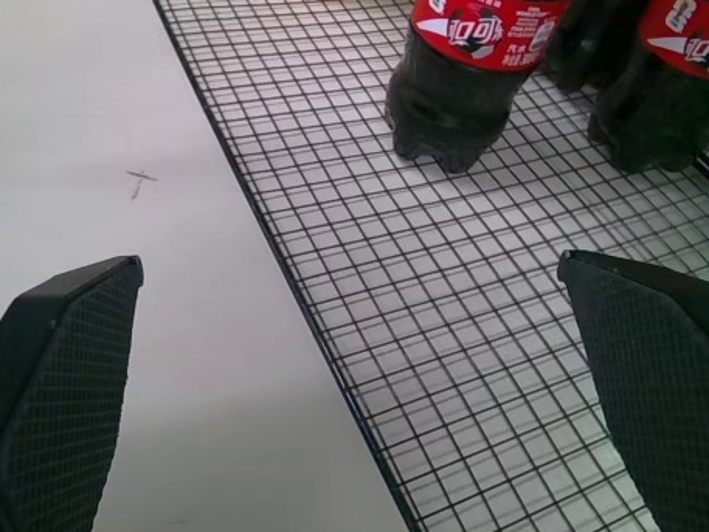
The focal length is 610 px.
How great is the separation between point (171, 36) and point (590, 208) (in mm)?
248

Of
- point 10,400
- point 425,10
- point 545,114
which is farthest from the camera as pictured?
point 545,114

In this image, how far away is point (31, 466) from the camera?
6.1 centimetres

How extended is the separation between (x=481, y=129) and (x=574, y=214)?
6.8cm

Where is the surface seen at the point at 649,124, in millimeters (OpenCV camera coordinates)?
(149, -72, 319)

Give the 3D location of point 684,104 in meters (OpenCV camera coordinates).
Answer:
(0.159, -0.078, 0.304)

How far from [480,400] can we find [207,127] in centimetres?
18.0

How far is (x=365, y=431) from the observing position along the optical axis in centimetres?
22.0

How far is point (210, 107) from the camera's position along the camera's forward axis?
30.6cm

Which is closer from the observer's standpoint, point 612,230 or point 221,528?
point 221,528

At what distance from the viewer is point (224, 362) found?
0.222 metres

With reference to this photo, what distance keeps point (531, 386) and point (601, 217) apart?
116 mm

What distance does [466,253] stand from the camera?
0.285 metres

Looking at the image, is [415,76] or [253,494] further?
[415,76]

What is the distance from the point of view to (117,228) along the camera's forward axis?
0.245 m

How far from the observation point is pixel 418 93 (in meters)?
0.287

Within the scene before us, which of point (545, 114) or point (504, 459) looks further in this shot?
point (545, 114)

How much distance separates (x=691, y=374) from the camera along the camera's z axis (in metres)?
0.075

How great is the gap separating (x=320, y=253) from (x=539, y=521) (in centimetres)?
13.0

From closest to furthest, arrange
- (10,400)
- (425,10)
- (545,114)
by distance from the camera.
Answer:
(10,400) < (425,10) < (545,114)

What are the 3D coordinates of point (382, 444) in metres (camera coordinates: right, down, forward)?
(0.010, 0.063, 0.219)

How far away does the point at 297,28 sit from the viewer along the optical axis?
368 millimetres

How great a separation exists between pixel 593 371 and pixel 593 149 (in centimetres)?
28.7
